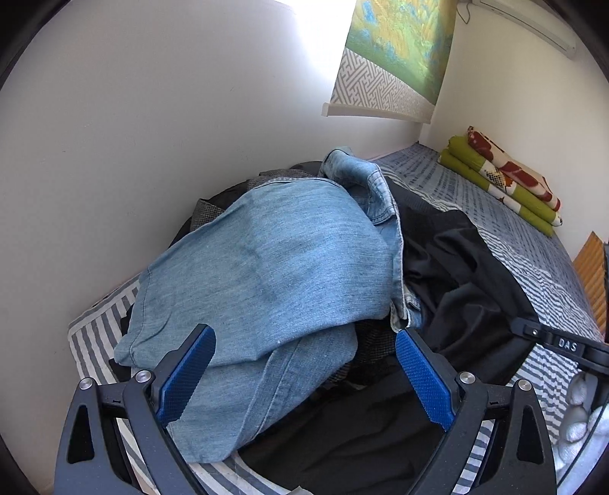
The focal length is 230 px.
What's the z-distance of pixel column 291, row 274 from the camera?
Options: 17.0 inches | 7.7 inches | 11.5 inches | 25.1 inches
7.7 inches
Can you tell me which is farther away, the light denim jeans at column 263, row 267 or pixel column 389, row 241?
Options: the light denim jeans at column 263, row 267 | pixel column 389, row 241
pixel column 389, row 241
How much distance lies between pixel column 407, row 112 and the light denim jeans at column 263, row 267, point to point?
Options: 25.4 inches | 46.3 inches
46.3 inches
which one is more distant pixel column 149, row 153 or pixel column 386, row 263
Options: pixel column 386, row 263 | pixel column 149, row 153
pixel column 149, row 153
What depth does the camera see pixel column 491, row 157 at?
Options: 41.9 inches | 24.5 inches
41.9 inches
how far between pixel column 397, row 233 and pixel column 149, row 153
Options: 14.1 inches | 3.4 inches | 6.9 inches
14.1 inches
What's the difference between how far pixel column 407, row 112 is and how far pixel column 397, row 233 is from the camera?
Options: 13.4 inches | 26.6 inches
26.6 inches
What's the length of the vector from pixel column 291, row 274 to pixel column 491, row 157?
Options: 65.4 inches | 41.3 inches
65.4 inches
